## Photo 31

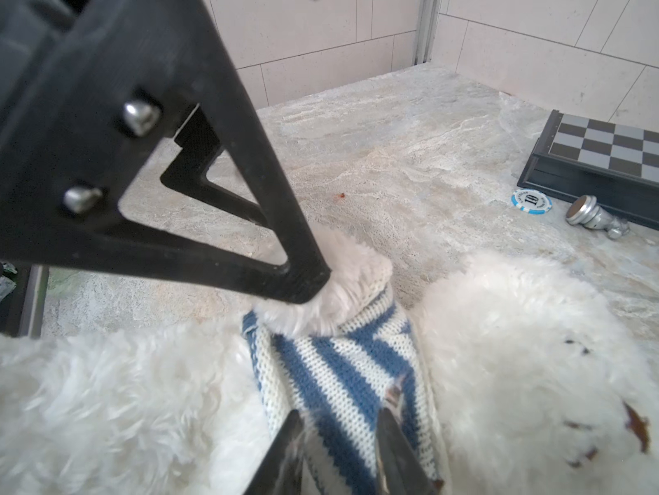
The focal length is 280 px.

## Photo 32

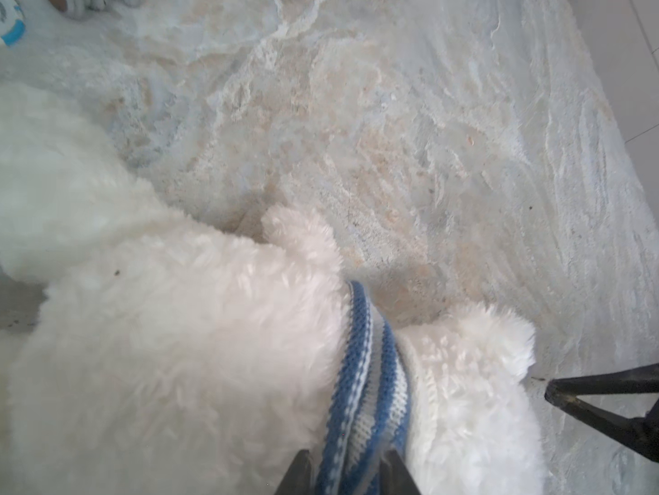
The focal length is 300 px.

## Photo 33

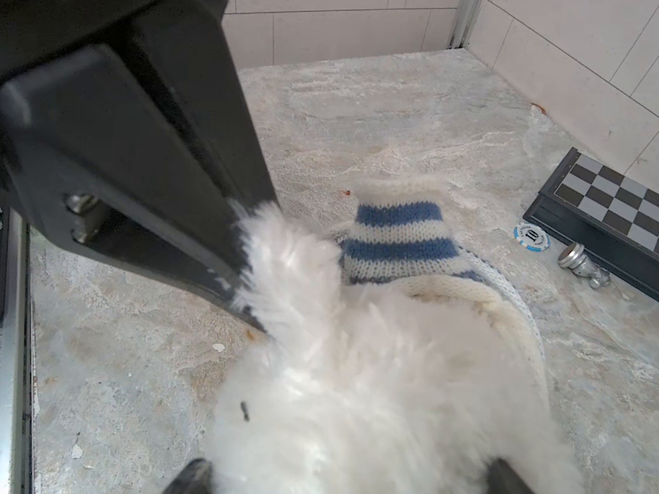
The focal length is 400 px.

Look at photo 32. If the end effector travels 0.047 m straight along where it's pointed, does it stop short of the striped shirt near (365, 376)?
No.
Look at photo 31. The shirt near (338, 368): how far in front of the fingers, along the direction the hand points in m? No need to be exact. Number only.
0.02
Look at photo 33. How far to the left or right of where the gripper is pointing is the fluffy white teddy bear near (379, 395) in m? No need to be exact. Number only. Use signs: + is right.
0.01
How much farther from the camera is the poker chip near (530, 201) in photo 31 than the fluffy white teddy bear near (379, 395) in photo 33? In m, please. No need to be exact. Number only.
0.23
